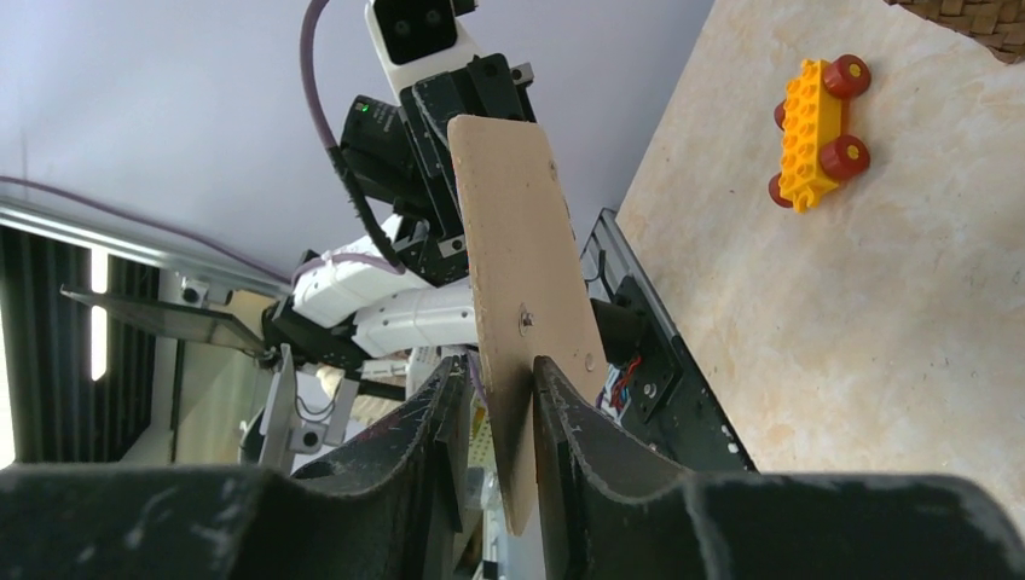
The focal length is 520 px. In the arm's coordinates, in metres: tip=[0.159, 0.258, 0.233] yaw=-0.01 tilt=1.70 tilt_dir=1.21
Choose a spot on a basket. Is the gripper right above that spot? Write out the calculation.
Basket: pixel (997, 24)
Going straight down, the gripper lands at: (511, 369)
Offset right in the picture ≈ 0.162 m
Offset up in the picture ≈ 0.144 m
Picture right, in the arm's axes = (cos(yaw), sin(yaw)) = (cos(-0.01), sin(-0.01)) = (1.000, -0.010)
Picture up, in the arm's axes = (-sin(yaw), cos(yaw)) = (0.010, 1.000)
Move = offset right * picture right + offset up * picture up = 0.162 * (1.000, -0.010) + 0.144 * (0.010, 1.000) = (0.163, 0.142) m
Goal = tip + move = (0.159, 0.258) + (0.163, 0.142) = (0.322, 0.400) m
Distance to move = sqrt(0.163^2 + 0.142^2) = 0.216 m
Lined up (within 0.02 m)? 0.216 >= 0.02, so no
